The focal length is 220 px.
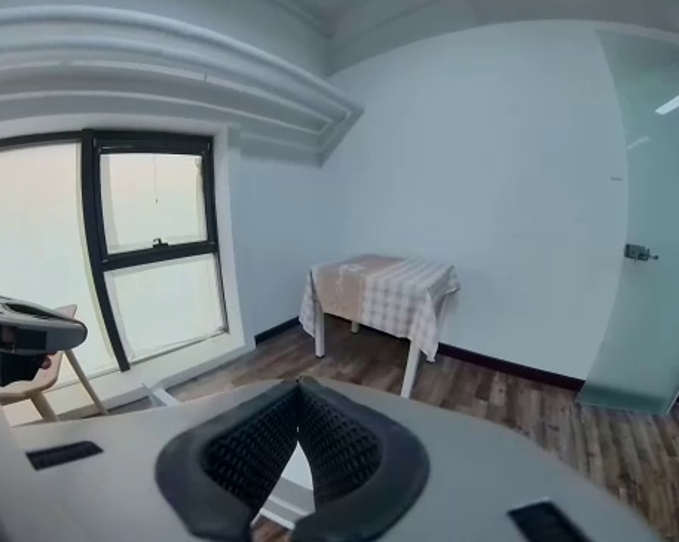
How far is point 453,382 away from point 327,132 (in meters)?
2.353

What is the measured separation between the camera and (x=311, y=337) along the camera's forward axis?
2.001 m

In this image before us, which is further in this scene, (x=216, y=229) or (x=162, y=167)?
(x=216, y=229)

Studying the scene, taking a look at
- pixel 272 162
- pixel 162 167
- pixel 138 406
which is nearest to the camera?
pixel 138 406

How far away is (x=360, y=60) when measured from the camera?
1.612 m

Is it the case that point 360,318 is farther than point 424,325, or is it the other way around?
point 360,318

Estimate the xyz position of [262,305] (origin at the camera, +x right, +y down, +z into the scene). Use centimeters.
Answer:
(-64.1, 29.0, 180.7)

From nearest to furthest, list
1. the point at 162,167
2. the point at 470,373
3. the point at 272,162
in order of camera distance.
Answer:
the point at 162,167, the point at 470,373, the point at 272,162

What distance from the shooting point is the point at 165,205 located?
1.311m

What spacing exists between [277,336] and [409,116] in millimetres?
2163

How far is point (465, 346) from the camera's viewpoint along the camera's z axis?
1655mm

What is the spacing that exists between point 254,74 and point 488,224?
1.769 meters

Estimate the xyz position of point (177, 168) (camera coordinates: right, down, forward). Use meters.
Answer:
(-1.170, -0.767, 1.321)

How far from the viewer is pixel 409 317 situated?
116.9 cm

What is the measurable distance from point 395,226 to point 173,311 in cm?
190.6

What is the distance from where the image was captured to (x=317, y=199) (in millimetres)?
2149

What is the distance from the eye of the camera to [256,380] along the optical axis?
4.618 ft

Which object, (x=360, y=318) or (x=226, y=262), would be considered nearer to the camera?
(x=360, y=318)

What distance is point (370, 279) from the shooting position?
4.141ft

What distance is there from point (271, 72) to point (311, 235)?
1.401 m

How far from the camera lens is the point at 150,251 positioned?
49.12 inches

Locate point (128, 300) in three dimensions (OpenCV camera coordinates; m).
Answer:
(-1.464, 0.219, 1.179)

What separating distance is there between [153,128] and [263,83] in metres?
0.801
